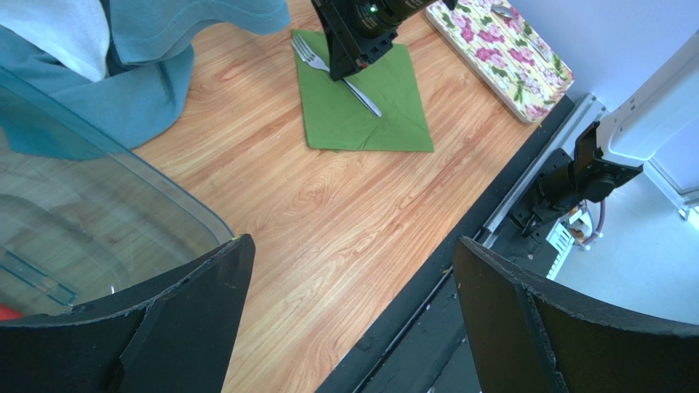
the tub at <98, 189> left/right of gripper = Left.
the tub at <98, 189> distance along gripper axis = 15.9 centimeters.
